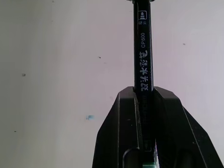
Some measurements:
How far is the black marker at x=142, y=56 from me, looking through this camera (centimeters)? That's 8.8 centimeters.
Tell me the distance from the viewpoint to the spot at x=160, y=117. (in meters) It's about 0.075 meters away.
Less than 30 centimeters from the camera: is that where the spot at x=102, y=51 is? Yes
